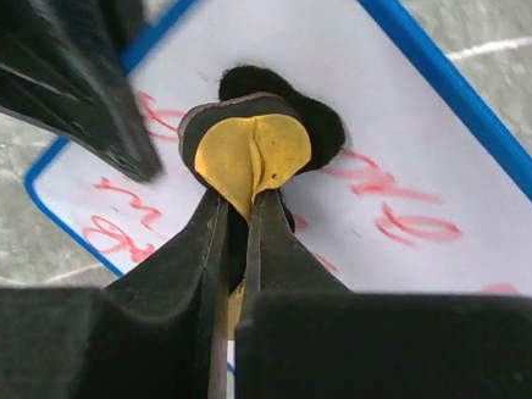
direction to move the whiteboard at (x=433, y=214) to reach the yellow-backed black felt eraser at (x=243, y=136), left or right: left
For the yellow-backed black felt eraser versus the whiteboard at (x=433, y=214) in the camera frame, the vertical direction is up.
